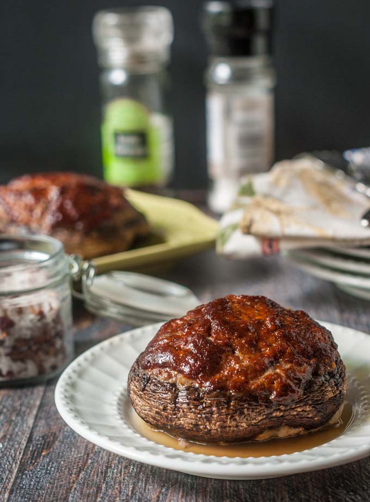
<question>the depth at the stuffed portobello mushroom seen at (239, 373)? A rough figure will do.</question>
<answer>Approximately 50 cm.</answer>
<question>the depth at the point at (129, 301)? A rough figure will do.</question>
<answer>Approximately 68 cm.</answer>
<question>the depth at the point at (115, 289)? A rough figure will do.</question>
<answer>Approximately 69 cm.</answer>
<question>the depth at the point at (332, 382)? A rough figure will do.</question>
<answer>Approximately 51 cm.</answer>
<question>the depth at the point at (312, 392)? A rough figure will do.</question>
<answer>Approximately 50 cm.</answer>
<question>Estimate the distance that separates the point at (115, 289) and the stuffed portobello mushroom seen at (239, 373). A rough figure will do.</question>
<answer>Estimated: 20 cm.</answer>
